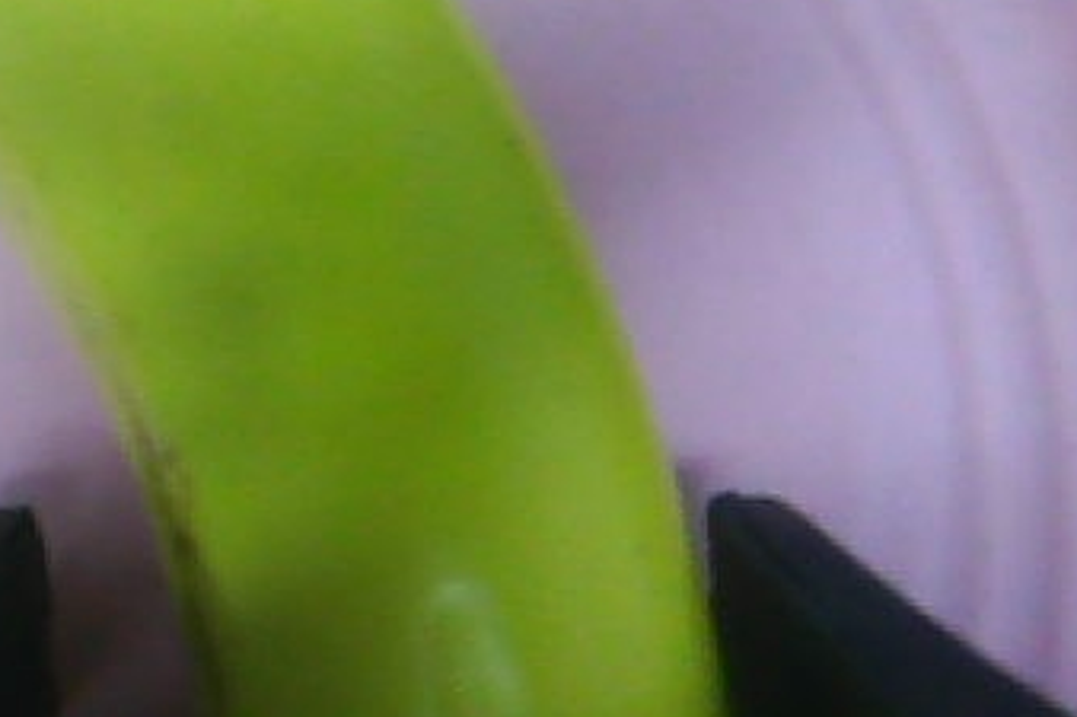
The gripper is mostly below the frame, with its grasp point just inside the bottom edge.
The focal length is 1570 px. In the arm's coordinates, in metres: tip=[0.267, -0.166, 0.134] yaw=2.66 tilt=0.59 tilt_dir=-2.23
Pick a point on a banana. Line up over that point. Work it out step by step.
Banana: at (310, 371)
Going straight down, the gripper lands at: (369, 692)
Offset right in the picture ~ -0.009 m
Offset up in the picture ~ 0.019 m
Picture right, in the arm's axes = (cos(yaw), sin(yaw)) = (cos(2.66), sin(2.66)) = (-0.886, 0.463)
Picture up, in the arm's axes = (-sin(yaw), cos(yaw)) = (-0.463, -0.886)
Move = offset right * picture right + offset up * picture up = -0.009 * (-0.886, 0.463) + 0.019 * (-0.463, -0.886) = (-0.001, -0.021) m
New position = tip + move = (0.267, -0.166) + (-0.001, -0.021) = (0.266, -0.187) m
Length of the move = sqrt((-0.001)**2 + (-0.021)**2) = 0.021 m
Lined up before moving (within 0.02 m)? 0.021 >= 0.02, so no
